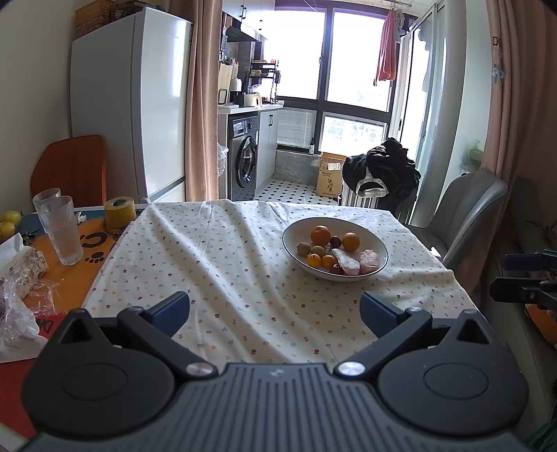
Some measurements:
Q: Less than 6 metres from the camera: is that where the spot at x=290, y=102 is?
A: yep
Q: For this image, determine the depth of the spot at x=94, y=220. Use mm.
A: roughly 553 millimetres
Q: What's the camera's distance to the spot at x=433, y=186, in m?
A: roughly 1.283 metres
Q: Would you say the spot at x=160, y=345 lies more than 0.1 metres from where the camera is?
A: nope
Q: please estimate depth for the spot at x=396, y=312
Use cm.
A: roughly 9.8 centimetres
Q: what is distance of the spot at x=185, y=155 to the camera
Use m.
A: roughly 1.270 metres
